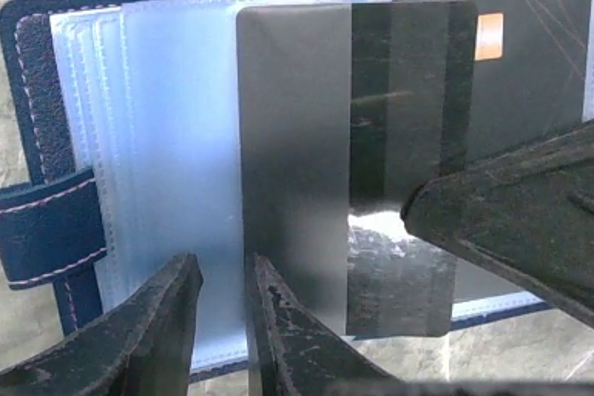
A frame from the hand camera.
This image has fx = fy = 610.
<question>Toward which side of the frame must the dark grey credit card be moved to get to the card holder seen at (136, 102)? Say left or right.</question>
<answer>Left</answer>
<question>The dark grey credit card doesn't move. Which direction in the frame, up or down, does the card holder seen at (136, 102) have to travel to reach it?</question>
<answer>Down</answer>
